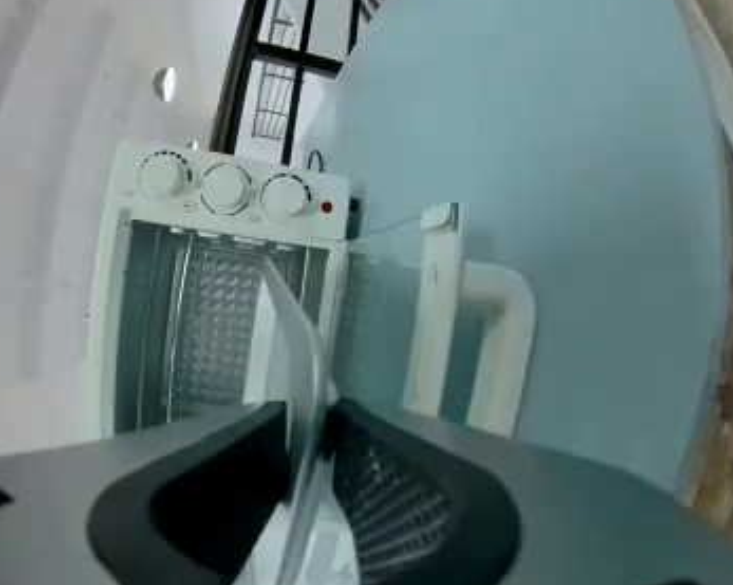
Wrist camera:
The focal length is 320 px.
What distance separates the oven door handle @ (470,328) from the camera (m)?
Estimated at 0.177 m.
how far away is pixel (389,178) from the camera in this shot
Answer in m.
Approximately 0.305 m.
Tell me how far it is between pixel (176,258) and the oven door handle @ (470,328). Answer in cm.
~49.6 cm
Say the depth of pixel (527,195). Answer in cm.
Its depth is about 15.3 cm.
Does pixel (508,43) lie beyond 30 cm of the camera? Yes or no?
No.
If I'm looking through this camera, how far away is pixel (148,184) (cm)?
24.8 cm.
